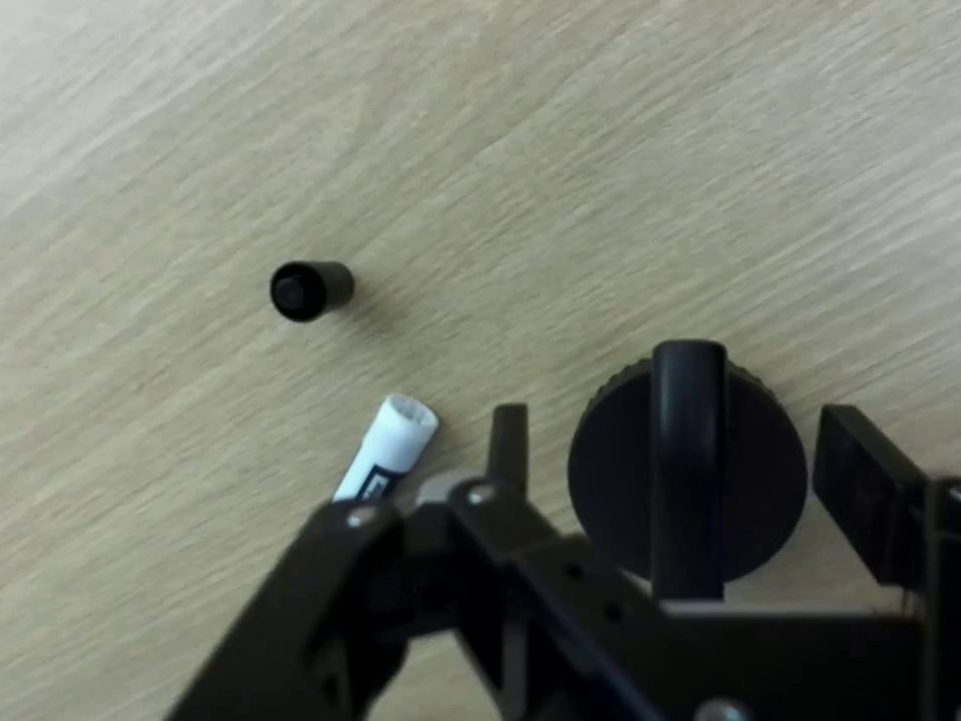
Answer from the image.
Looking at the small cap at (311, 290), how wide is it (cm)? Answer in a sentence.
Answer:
Edge to edge, the small cap at (311, 290) spans 1.7 cm.
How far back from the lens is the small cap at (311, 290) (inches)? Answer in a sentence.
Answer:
The small cap at (311, 290) is at a depth of 8.6 in.
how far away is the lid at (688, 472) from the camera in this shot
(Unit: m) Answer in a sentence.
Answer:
Measured from the camera, the lid at (688, 472) is 0.175 m away.
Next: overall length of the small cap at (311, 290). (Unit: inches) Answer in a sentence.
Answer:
Along its longest axis, the small cap at (311, 290) measures 1.1 in.
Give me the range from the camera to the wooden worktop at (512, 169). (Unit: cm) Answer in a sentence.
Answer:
From the lens, the wooden worktop at (512, 169) is about 22.8 cm away.
